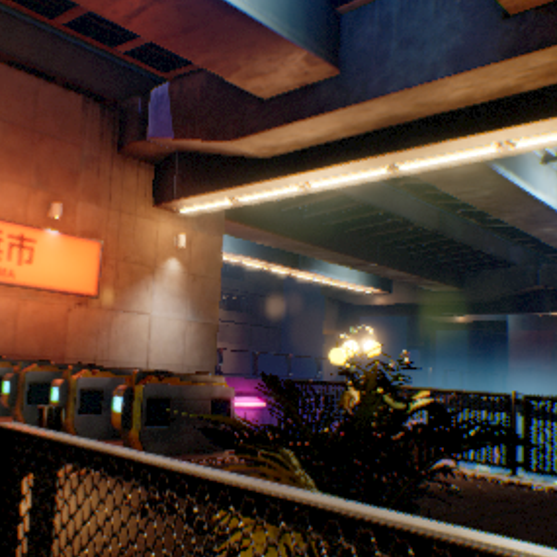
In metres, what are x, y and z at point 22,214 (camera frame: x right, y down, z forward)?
(-6.82, -1.69, 15.72)

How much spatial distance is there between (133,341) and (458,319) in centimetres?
4614

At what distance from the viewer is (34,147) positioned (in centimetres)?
1612

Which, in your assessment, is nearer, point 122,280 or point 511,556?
point 511,556

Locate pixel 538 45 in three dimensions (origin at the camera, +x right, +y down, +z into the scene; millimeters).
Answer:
(4086, -3750, 11154)

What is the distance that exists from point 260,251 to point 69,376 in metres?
27.4

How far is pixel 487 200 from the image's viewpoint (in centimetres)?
2309

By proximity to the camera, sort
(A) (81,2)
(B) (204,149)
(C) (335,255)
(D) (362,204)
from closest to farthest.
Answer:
(A) (81,2) → (B) (204,149) → (D) (362,204) → (C) (335,255)

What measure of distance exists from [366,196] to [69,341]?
55.2 ft

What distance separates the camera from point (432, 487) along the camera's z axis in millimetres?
8415

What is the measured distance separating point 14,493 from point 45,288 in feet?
49.7

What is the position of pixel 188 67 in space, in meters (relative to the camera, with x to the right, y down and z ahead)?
(-2.46, -5.48, 16.38)

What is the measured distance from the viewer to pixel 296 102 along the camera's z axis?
1423cm

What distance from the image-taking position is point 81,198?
17211 mm

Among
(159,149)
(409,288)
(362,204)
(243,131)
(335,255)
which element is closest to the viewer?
(243,131)

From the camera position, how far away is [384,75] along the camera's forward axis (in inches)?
508

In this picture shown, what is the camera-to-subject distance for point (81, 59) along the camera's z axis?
692 inches

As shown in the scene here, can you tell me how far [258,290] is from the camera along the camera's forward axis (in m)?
61.6

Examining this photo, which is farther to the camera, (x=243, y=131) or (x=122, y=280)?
(x=122, y=280)

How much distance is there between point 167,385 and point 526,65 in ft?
26.9

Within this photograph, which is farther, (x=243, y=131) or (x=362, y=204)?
(x=362, y=204)

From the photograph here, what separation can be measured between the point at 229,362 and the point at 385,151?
1782 inches

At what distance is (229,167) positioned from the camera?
17.3 meters
